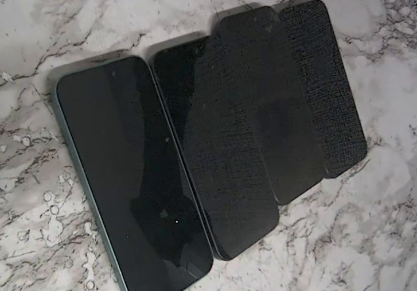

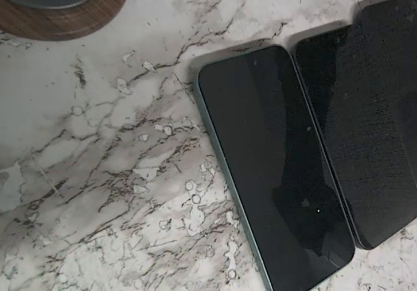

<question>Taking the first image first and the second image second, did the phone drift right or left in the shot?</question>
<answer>right</answer>
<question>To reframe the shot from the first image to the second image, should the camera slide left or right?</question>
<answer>left</answer>
